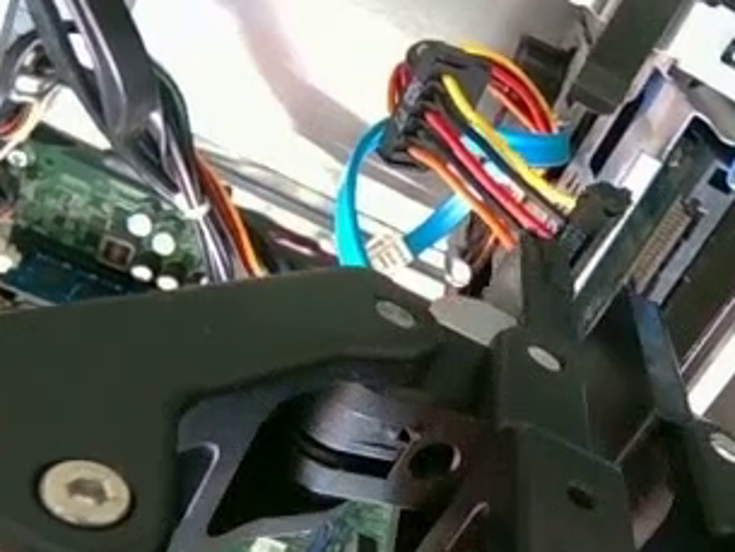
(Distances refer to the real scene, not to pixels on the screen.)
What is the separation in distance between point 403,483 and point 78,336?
41 millimetres

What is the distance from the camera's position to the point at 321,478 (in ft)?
0.351

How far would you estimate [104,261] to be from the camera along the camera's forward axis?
351 millimetres

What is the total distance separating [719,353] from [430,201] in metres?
0.164

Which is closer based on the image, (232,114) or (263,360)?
(263,360)

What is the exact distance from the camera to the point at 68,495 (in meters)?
0.071

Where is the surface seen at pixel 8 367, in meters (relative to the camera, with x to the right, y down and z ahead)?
(-0.029, 0.008, 0.081)

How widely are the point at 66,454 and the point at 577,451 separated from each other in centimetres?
4.9

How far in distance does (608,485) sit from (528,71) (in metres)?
0.220

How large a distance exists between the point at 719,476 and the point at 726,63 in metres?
0.080

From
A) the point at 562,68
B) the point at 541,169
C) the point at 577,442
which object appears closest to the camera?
the point at 577,442

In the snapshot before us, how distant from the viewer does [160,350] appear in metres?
0.090

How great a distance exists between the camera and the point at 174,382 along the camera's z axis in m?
0.087

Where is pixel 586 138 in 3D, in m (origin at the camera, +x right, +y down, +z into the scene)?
(0.055, -0.035, 0.240)

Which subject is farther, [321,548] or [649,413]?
[321,548]

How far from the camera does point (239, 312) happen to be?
0.100 metres

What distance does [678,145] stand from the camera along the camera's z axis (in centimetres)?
20.0

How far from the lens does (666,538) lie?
10.8 centimetres

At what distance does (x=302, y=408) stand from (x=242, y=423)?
0.038ft

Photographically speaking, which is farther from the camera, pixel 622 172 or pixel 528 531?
pixel 622 172

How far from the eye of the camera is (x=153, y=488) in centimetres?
7.5

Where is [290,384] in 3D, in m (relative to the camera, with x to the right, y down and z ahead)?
(-0.007, 0.011, 0.096)

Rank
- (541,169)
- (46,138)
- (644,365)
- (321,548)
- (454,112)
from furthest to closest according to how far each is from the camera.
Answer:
(321,548), (46,138), (541,169), (454,112), (644,365)
